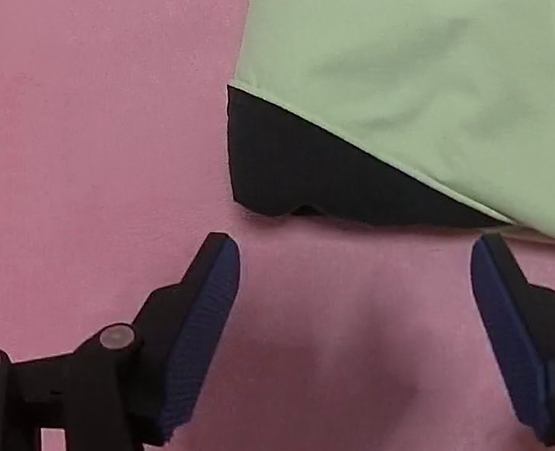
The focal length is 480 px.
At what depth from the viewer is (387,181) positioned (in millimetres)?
196

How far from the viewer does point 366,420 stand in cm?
21.4

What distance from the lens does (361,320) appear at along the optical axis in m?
0.211

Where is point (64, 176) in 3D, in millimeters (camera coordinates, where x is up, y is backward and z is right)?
(19, -220, -105)

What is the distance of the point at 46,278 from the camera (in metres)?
0.224

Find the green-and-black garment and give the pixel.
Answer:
[473,3]

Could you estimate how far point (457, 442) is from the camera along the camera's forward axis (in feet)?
0.690

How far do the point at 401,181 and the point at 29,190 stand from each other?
18.1cm

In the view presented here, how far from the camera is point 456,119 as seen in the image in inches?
7.51

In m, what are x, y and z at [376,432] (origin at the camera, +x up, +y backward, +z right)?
(-0.102, -0.214, 0.043)

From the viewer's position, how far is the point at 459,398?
0.687 ft

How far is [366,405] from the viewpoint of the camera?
214 mm

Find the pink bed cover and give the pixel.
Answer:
(22,65)
